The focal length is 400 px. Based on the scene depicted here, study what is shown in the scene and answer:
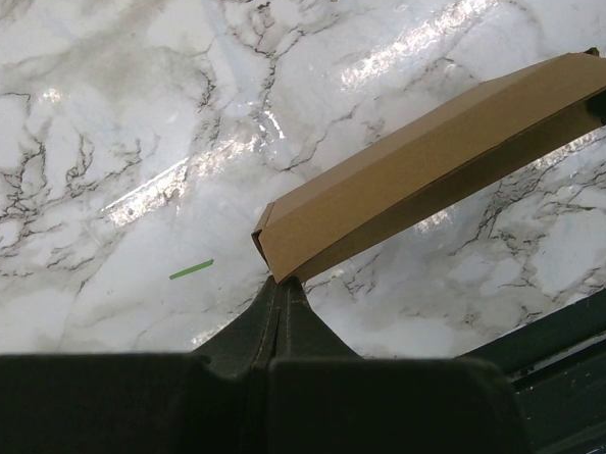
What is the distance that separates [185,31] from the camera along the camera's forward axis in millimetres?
214

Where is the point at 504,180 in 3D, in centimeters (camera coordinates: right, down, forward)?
(11.2, -2.6, 22.2)

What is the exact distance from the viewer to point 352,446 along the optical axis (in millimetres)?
29

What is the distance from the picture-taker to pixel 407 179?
0.446 feet

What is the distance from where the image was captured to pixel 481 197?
0.737ft

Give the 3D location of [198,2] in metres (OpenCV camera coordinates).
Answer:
(-0.055, -0.118, 0.211)

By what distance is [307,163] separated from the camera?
223 mm

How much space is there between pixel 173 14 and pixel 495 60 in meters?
0.172

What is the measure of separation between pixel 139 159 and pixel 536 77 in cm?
19.4

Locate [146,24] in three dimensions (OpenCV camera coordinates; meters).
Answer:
(-0.084, -0.108, 0.213)

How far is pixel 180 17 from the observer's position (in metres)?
0.213

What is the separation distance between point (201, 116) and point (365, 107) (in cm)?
9.0

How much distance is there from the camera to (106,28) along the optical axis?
0.702 feet

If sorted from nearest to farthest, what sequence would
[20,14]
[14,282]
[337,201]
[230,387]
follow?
[230,387] → [337,201] → [20,14] → [14,282]

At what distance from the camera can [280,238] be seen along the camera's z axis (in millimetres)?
142

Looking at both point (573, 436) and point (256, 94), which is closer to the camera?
point (256, 94)

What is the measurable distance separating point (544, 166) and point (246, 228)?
0.557 feet

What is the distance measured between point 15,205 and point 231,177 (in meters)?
0.128

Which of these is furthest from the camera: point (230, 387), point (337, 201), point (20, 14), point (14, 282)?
point (14, 282)

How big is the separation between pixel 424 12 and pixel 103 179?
19.7 cm

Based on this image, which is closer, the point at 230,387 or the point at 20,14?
the point at 230,387

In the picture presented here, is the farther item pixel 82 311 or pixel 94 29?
pixel 82 311

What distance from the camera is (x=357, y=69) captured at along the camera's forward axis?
215 mm
